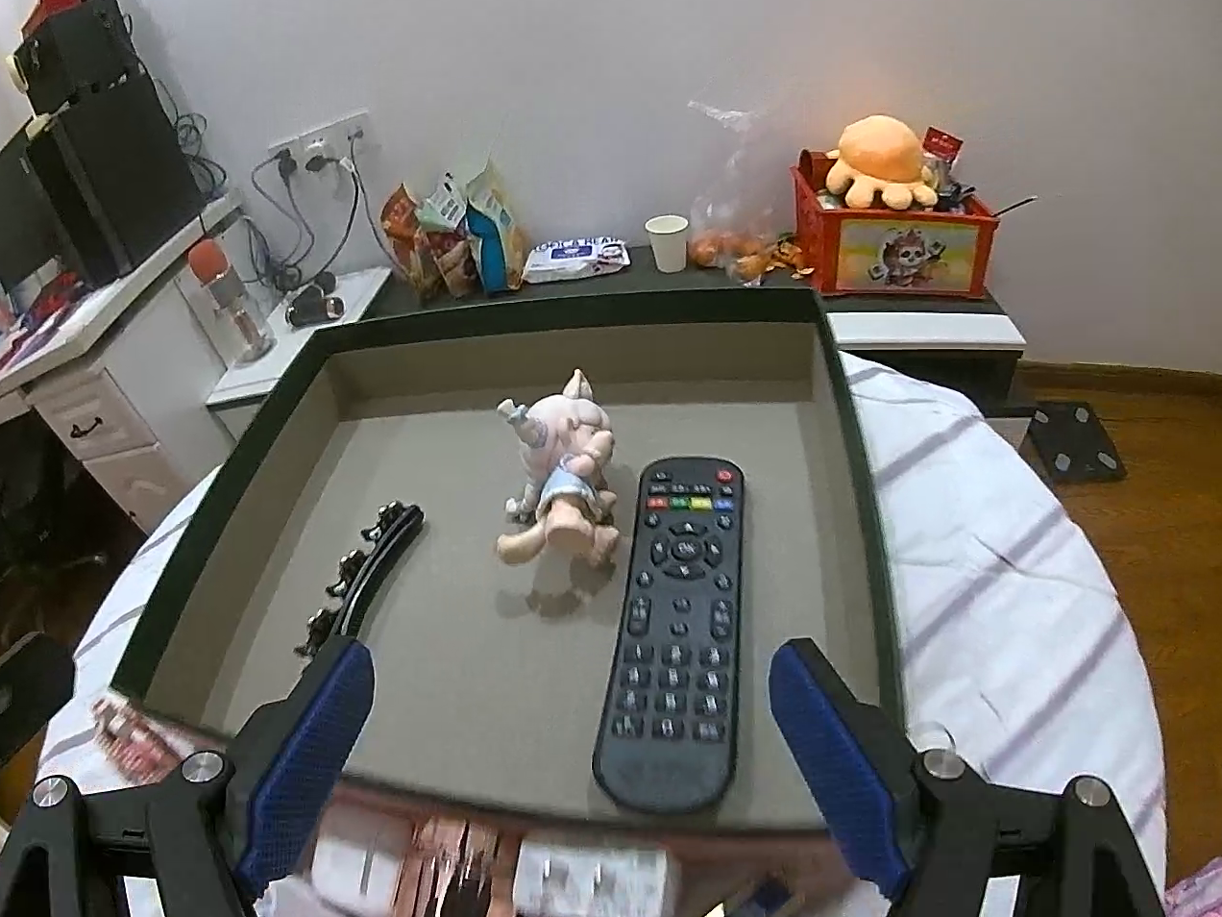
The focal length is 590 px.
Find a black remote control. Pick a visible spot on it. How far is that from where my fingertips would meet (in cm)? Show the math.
Where the fingertips would meet: pixel (572, 655), depth ~ 12.9 cm
Black remote control: pixel (667, 736), depth ~ 17.4 cm
Ahead = object depth - fingertip depth = 17.4 - 12.9 = 4.5 cm
Right of the fingertips ~ 3.0 cm
Down from the fingertips ~ 4.1 cm
Straight-line distance = sqrt(ahead**2 + right**2 + down**2) = sqrt(4.5**2 + 3.0**2 + 4.1**2) = 6.8 cm
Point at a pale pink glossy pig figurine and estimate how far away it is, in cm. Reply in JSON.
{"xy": [566, 433], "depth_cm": 23.6}
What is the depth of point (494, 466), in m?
0.296
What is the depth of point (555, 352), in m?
0.307
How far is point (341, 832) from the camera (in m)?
0.174
